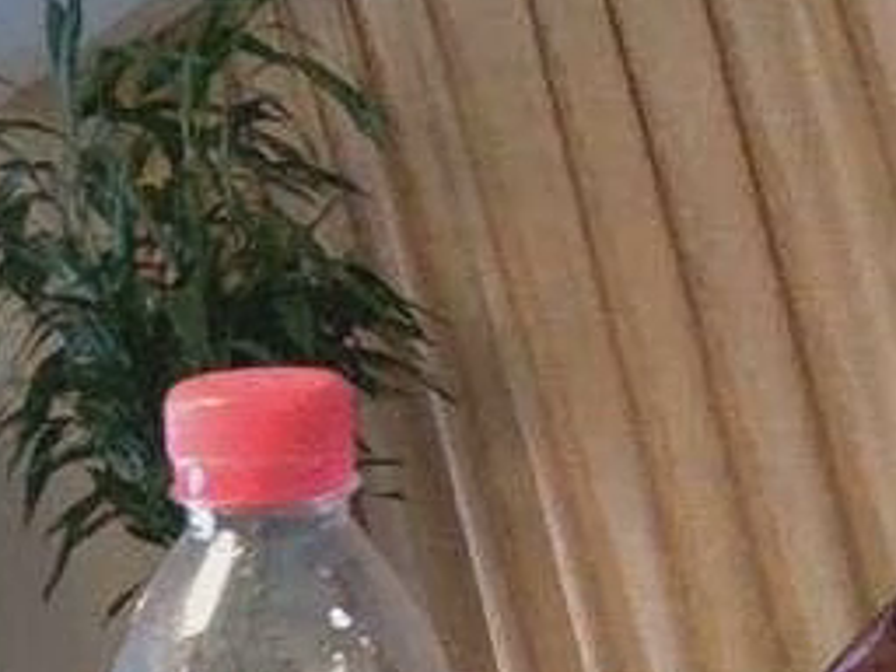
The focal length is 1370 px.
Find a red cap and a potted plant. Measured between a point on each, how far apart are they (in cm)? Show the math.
Red cap: pixel (253, 435), depth ~ 21.6 cm
Potted plant: pixel (131, 218), depth ~ 206.0 cm
Gap across the image ~ 50.2 cm
Depth gap = 206.0 - 21.6 = 184.4 cm
Distance = sqrt(gap across the image**2 + depth gap**2) = sqrt(50.2**2 + 184.4**2) = 191.1 cm
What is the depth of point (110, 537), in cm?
294.9
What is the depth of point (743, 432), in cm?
232.2
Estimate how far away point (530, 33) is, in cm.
248.0
